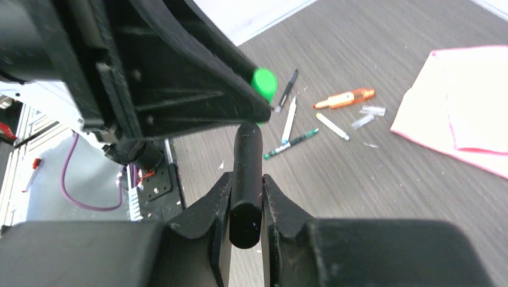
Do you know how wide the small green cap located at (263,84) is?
18 millimetres
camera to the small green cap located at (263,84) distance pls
162 millimetres
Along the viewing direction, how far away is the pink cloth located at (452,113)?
418 millimetres
